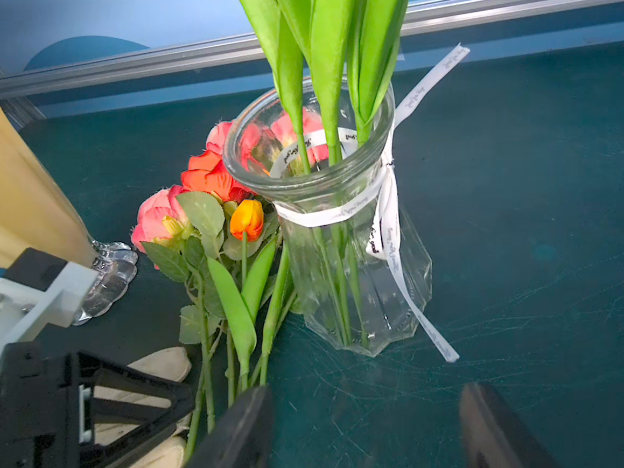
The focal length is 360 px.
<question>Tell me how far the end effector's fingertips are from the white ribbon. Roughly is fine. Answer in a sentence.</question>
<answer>I estimate 0.13 metres.</answer>
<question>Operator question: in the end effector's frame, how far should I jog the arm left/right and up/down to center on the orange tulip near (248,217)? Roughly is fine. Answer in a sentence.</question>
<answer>The gripper should go 0.12 metres left and 0.09 metres down.</answer>
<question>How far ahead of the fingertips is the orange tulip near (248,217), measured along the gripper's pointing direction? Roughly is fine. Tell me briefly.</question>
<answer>About 0.27 metres, forward only.</answer>
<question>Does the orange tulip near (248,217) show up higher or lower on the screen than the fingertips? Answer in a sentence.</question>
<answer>The orange tulip near (248,217) is higher in the photo.</answer>
